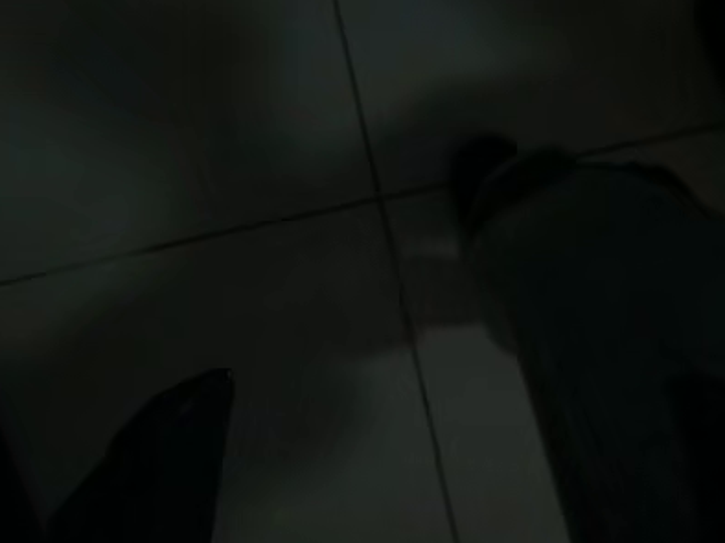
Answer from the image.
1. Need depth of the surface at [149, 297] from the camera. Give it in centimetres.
61.2 centimetres
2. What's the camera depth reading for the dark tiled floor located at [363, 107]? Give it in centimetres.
57.3 centimetres
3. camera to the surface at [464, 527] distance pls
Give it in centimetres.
65.0 centimetres
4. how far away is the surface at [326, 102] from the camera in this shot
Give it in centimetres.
57.4 centimetres
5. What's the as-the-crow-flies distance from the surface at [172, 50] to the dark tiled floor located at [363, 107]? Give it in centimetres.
15.1 centimetres
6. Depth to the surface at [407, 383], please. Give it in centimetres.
61.7 centimetres
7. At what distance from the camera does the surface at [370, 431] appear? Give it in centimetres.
62.7 centimetres
